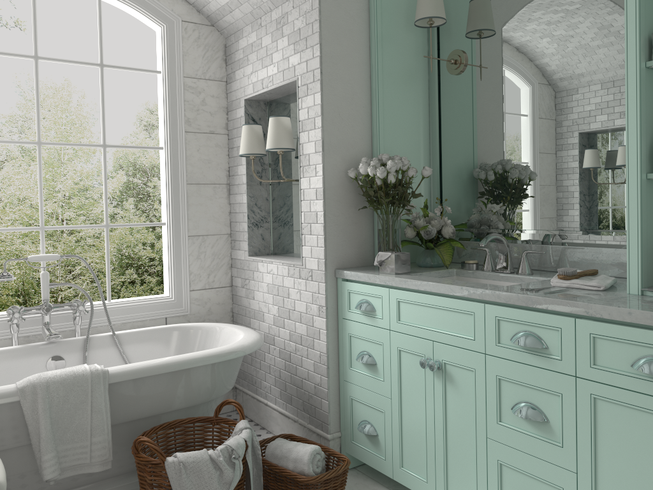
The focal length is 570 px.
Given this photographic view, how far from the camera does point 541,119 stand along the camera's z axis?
291 cm

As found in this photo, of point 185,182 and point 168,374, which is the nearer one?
point 168,374

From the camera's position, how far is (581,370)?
200 cm

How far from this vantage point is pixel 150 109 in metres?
8.91

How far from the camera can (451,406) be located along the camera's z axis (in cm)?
253

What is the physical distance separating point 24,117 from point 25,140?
1.02 ft

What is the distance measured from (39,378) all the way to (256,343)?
112 cm

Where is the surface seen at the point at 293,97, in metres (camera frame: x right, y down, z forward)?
(-0.22, -0.81, 3.73)

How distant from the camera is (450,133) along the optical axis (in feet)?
11.2

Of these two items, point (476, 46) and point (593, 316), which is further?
point (476, 46)

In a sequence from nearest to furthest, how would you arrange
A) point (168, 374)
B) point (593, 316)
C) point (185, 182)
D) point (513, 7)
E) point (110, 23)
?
point (593, 316), point (168, 374), point (513, 7), point (185, 182), point (110, 23)

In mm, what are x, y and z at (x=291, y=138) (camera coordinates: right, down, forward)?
(-210, -499, 3420)

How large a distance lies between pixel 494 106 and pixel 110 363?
2.69m

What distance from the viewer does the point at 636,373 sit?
6.08ft

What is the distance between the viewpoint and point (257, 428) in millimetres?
3848

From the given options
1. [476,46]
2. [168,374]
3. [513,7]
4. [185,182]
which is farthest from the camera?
[185,182]

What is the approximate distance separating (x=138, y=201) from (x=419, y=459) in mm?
7129

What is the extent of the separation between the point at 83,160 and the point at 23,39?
1.82 meters

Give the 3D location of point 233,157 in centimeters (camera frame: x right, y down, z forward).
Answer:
(-68, -46, 409)

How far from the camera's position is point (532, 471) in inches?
86.1

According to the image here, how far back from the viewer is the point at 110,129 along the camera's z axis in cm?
857

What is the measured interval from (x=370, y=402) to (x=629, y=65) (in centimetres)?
199

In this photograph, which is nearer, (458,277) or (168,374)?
(168,374)
